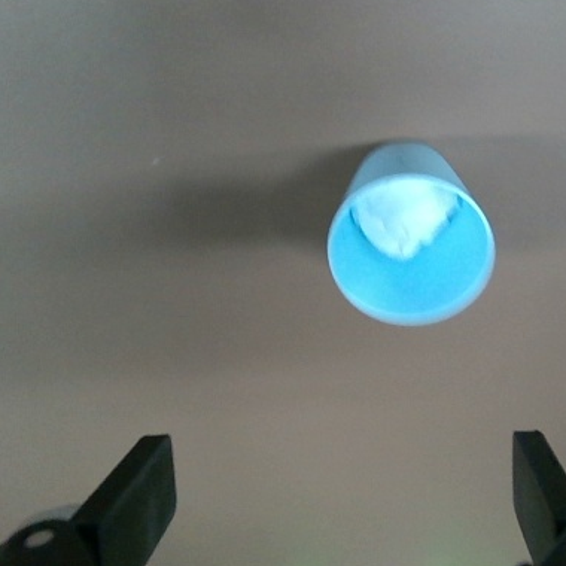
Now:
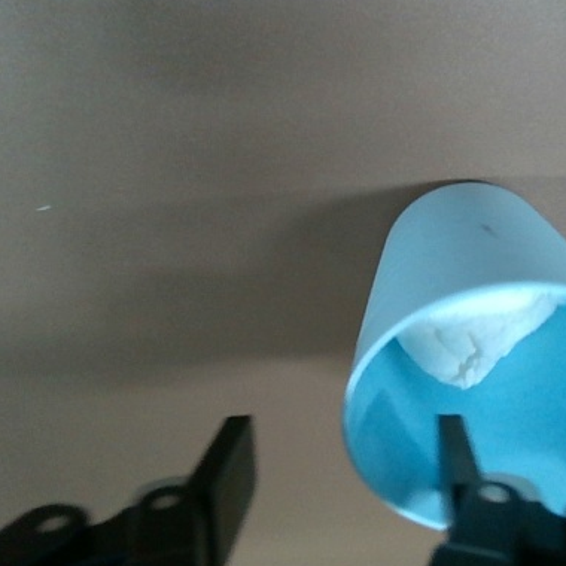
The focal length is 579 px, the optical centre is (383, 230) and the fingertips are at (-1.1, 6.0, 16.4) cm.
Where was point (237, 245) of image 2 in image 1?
[267, 179]
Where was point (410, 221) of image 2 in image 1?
[370, 159]
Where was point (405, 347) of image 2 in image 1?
[364, 230]
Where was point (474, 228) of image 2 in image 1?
[400, 159]
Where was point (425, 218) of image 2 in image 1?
[378, 156]
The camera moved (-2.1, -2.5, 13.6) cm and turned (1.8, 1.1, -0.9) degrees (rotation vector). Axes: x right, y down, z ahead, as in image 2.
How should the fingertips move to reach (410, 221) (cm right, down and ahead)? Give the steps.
Same point in image 1: (370, 159)
Lens distortion: small
Corrected for the turn = (370, 159) rotated by (-1.8, -1.1, 0.9) degrees = (360, 177)
Shift in x = 360 - 410 = -50 px
Pixels from centre = 360 - 383 = -23 px
Depth = (focal length * move right - pixels from centre * move ahead) / shift = (579 * (-2.1) - (-23) * 13.6) / (-50) = (-1215.9 - (-312.8)) / (-50) = -903.1 / (-50) = 18.1 cm
Right of the camera = (x - centre x) * depth / focal length = (410 - 383) * 18.1 / 579 = 0.8 cm
Down from the camera = (y - centre y) * depth / focal length = (221 - 230) * 18.1 / 579 = -0.3 cm
Offset = (right, down, depth) - fingertips = (0.8, -0.3, 18.1) - (-1.1, 6.0, 16.4) = (1.9, -6.3, 1.7) cm
Between the fingers? no
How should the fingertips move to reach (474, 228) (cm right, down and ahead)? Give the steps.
Same point in image 1: (400, 159)
Lens distortion: small
Corrected for the turn = (400, 159) rotated by (-1.8, -1.1, 0.9) degrees = (390, 178)
Shift in x = 390 - 474 = -84 px
Pixels from centre = 390 - 383 = 7 px
Depth = (focal length * move right - pixels from centre * move ahead) / shift = (579 * (-2.1) - 7 * 13.6) / (-84) = (-1215.9 - 95.2) / (-84) = -1311.1 / (-84) = 15.6 cm
Right of the camera = (x - centre x) * depth / focal length = (474 - 383) * 15.6 / 579 = 2.5 cm
Down from the camera = (y - centre y) * depth / focal length = (228 - 230) * 15.6 / 579 = -0.1 cm
Offset = (right, down, depth) - fingertips = (2.5, -0.1, 15.6) - (-1.1, 6.0, 16.4) = (3.6, -6.1, -0.8) cm
Between the fingers? no
